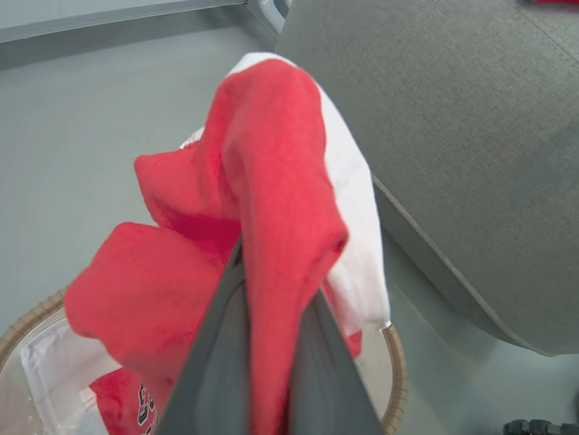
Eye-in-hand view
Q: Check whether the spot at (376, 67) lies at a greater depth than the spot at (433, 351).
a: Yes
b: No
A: b
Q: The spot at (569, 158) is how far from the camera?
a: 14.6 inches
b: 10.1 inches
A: b
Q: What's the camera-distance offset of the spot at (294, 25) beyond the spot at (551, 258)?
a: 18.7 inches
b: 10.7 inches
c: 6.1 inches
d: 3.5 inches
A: d
